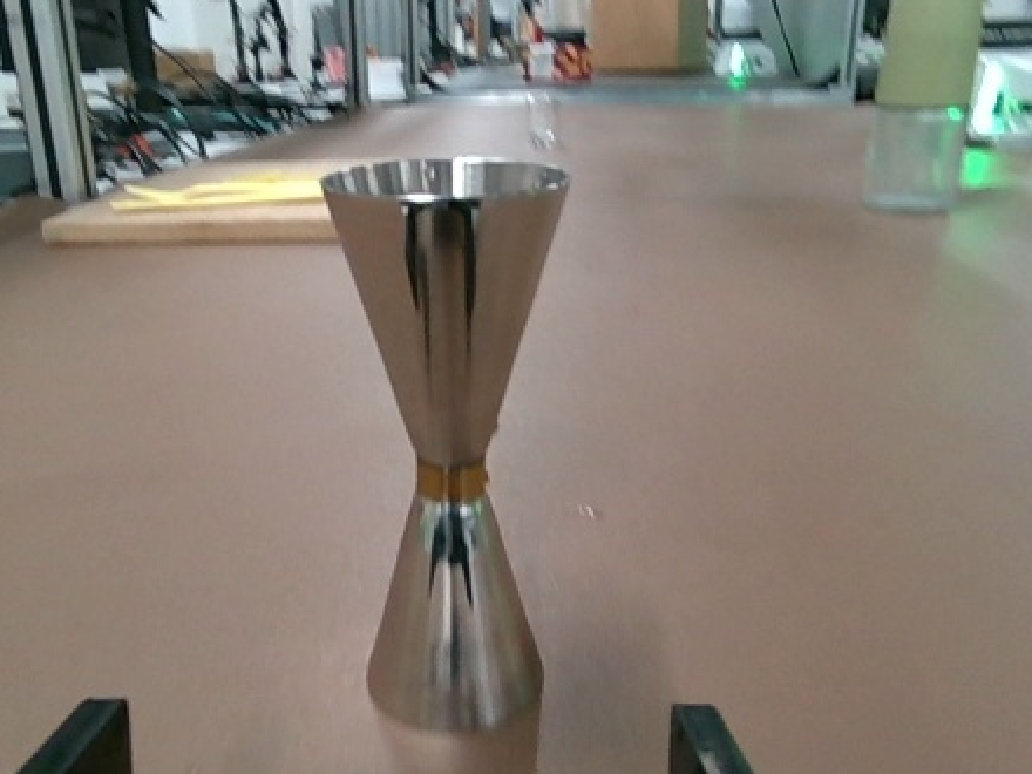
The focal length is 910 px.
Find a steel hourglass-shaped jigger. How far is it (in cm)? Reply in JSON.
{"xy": [453, 449], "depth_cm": 18.4}
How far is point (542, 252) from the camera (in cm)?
17.1
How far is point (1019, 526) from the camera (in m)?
0.270
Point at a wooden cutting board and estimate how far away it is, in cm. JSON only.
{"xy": [195, 221], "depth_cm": 66.7}
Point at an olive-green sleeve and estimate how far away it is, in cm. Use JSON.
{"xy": [927, 48], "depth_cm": 68.7}
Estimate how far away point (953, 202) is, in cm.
73.4
